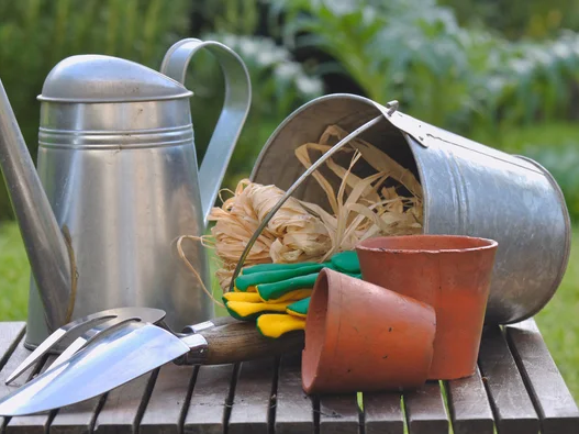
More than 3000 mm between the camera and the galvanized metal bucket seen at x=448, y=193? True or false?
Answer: false
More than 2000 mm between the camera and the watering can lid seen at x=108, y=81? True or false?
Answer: false
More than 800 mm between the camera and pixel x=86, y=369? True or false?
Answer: true
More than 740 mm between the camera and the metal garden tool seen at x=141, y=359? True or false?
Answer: true
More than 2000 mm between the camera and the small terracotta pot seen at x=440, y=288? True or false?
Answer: false
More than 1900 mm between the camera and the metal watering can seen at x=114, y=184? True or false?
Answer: false
